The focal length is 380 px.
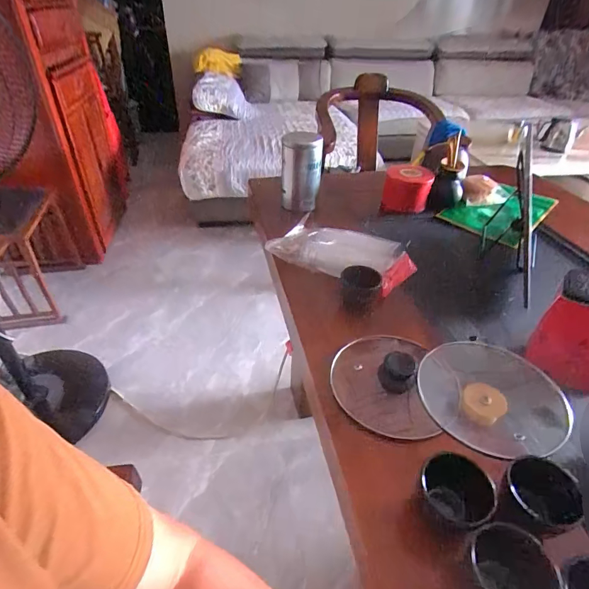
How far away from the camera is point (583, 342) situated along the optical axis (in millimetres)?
477

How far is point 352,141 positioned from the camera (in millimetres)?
2521

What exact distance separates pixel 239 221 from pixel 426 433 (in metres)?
1.837

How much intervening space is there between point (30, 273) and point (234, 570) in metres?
1.716

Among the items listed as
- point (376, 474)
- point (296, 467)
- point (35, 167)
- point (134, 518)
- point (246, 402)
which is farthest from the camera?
point (35, 167)

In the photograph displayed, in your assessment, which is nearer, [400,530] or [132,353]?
[400,530]

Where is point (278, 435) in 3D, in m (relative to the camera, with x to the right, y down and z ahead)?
(-0.050, 0.440, 1.195)

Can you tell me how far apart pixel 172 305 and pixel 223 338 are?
398mm

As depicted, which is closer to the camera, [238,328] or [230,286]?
[238,328]

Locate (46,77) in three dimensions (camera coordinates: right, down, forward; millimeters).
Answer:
(-1004, -881, 1555)

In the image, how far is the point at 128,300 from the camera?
1852 millimetres

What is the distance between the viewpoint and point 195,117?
260.6cm

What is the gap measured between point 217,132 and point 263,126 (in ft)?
1.123

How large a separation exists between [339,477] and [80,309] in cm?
166.6

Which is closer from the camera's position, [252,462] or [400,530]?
[400,530]

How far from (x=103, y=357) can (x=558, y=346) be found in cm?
144.3

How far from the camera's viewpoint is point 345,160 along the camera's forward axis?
7.418 feet

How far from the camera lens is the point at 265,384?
1.368m

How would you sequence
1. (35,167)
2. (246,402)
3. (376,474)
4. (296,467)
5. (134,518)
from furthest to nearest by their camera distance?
(35,167) > (246,402) > (296,467) > (376,474) > (134,518)

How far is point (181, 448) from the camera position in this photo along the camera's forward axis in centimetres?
112.7

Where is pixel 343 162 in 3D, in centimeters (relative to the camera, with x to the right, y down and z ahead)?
(29.2, -79.1, 230.0)

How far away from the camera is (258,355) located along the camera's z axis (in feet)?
4.751

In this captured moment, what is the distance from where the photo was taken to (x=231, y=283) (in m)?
1.883
